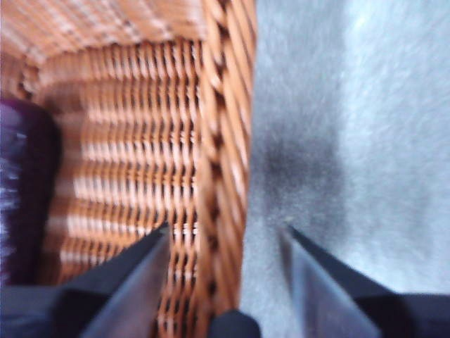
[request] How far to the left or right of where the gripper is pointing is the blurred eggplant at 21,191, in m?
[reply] 0.10 meters left
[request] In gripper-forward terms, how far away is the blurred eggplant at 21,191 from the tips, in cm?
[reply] around 2 centimeters
